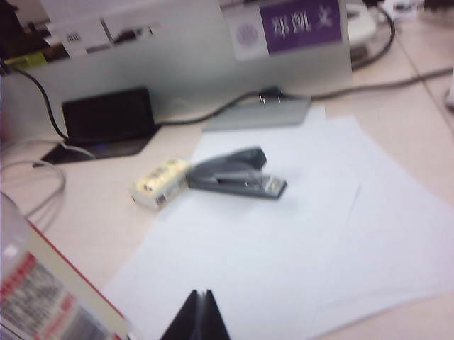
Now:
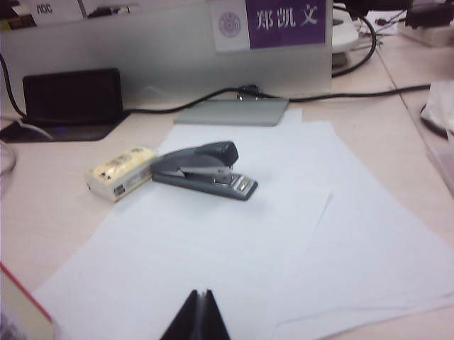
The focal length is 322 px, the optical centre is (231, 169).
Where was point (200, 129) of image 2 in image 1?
[228, 136]
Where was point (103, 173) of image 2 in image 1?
[145, 186]
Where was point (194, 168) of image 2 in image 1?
[226, 174]
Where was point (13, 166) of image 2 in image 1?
[63, 186]
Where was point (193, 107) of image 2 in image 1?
[219, 114]
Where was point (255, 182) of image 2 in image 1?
[284, 182]
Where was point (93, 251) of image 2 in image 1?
[144, 256]
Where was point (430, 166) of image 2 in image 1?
out of view
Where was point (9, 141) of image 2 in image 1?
[56, 162]
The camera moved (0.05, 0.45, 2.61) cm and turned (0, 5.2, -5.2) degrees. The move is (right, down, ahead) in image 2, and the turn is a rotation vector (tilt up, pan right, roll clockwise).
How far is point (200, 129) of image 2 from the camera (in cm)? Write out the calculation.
Same point in image 1: (228, 136)
Lens distortion: small
With the camera's turn undone = (228, 136) rotated by (0, -5.2, 5.2) degrees = (202, 134)
Disparity in y = 134 - 129 = 5 px, too small to triangulate
Depth ~ 51.6 cm
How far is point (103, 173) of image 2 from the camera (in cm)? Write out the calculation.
Same point in image 1: (145, 186)
Lens distortion: small
With the camera's turn undone = (145, 186) rotated by (0, -5.2, 5.2) degrees = (112, 177)
Disparity in x = 112 - 103 = 9 px, too small to triangulate
Depth ~ 38.5 cm
